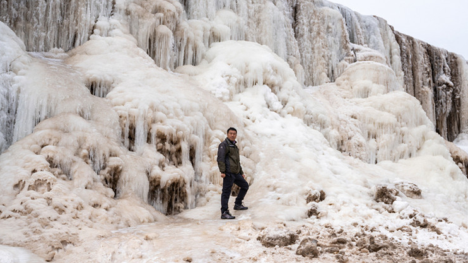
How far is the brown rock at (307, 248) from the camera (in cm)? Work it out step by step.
Opposite edges: (295, 252), (319, 252)
Actual span: about 27.7 cm
Span in the image = 319 - 295 = 24 px
Focal length: about 450 px
Depth = focal length * actual span / span in the image = 450 * 27.7 / 24 = 519.4 cm
